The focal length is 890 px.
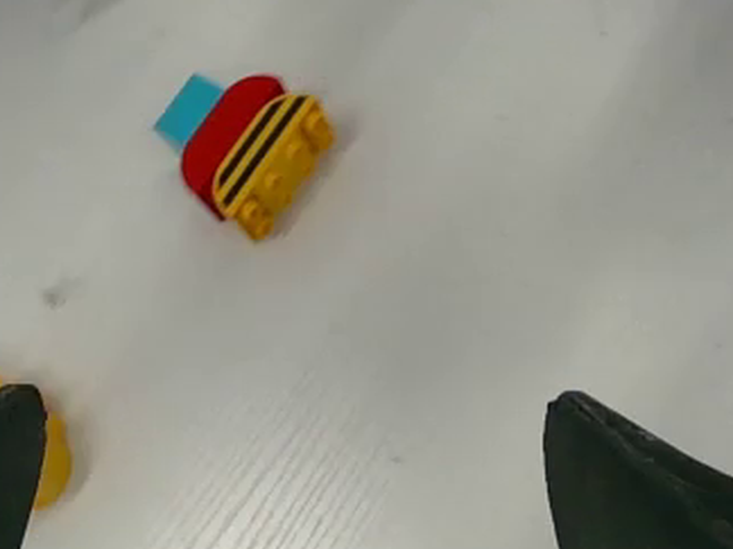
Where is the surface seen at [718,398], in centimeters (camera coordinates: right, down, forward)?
(13.1, 4.7, 33.5)

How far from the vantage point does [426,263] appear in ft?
1.228

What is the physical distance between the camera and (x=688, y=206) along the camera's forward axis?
0.362 meters

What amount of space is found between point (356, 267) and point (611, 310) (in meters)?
0.106

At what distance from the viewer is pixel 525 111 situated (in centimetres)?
38.9

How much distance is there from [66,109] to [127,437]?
172 mm

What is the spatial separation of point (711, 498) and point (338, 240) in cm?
29.6

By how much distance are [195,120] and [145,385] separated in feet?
0.384

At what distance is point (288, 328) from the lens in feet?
1.235

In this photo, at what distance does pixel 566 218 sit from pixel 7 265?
0.258 metres

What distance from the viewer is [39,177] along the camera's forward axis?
0.427m

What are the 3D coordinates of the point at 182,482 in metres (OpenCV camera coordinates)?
(-0.077, 0.087, 0.363)

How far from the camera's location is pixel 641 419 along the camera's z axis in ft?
1.109

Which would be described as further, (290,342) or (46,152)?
(46,152)

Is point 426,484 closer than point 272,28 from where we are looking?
Yes

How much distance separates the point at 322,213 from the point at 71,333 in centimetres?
12.7

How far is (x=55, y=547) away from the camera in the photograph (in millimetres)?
364

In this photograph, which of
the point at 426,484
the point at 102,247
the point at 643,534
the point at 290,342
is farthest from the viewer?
the point at 102,247

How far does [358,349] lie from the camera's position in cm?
36.8

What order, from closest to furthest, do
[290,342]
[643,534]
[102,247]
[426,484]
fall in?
[643,534], [426,484], [290,342], [102,247]

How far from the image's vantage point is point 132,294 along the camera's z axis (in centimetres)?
39.6

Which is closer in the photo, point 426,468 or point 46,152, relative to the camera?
point 426,468

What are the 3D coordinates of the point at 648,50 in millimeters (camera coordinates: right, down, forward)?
(120, -96, 387)
